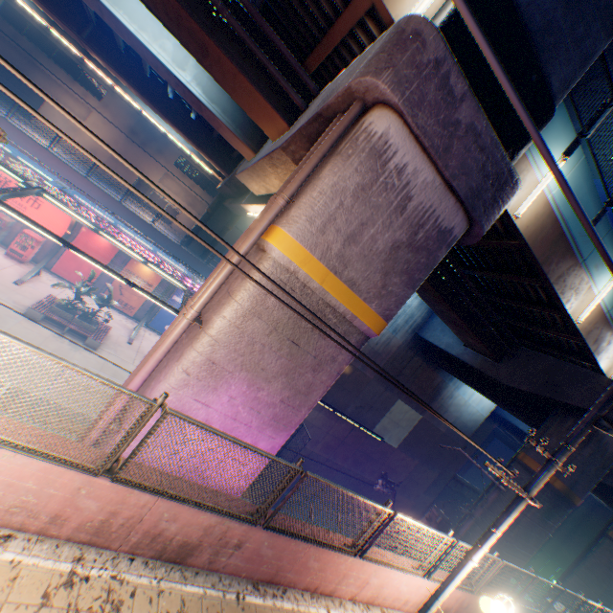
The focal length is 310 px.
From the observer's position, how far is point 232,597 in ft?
16.0

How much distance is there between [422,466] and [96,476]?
2565 centimetres

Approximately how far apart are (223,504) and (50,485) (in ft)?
7.24

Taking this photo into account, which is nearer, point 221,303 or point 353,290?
point 221,303

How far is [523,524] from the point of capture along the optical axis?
11.8 m

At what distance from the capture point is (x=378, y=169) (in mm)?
5523

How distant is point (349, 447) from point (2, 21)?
53.1 meters

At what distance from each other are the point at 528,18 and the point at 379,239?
4.84 meters

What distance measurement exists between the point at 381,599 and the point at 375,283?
709 cm

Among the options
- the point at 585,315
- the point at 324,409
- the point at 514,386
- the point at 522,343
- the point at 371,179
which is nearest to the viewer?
the point at 371,179

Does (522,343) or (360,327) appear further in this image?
(522,343)

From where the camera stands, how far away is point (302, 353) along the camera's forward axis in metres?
6.23

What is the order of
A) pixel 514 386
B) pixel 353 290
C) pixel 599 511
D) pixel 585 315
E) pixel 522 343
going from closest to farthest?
pixel 353 290
pixel 585 315
pixel 514 386
pixel 522 343
pixel 599 511

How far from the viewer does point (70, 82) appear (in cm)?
3475

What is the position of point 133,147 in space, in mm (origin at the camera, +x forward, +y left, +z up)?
(38438, 21681, 19879)

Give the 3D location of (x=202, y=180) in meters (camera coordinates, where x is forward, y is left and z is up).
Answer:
(42.12, 14.28, 17.31)

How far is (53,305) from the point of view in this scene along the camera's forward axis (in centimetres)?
1808

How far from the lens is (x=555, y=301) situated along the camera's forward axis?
9766mm

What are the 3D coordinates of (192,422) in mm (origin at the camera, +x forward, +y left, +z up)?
(4027, 1491, -1529)

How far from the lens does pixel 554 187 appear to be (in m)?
8.00

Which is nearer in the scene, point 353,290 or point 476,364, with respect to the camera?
point 353,290

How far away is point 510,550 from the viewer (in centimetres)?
1205

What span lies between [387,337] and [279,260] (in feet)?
48.8
